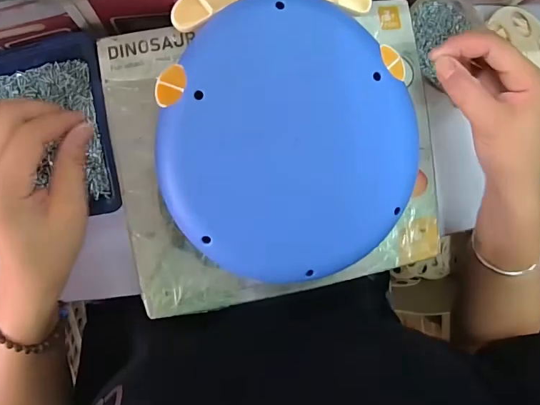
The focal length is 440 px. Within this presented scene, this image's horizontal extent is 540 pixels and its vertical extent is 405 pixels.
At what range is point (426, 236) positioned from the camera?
301 mm

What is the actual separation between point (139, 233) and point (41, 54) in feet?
0.467

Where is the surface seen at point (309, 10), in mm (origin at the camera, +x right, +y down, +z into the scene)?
(24, -103, 221)

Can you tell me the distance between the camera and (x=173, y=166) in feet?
0.743

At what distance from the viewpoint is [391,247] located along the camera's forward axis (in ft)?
0.978

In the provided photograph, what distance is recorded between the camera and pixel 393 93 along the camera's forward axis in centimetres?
23.4

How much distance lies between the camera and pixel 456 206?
1.241 ft

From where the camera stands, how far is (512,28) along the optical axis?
0.359 m

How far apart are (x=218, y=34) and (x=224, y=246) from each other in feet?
0.370

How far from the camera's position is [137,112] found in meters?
0.252

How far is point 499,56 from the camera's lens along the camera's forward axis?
22.0 cm

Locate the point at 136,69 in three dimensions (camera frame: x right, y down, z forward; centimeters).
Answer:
(-7.9, -7.9, 24.6)

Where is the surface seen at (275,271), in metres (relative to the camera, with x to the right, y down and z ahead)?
(0.003, 0.038, 0.243)

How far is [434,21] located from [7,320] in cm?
37.7

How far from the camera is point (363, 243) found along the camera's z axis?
0.247m
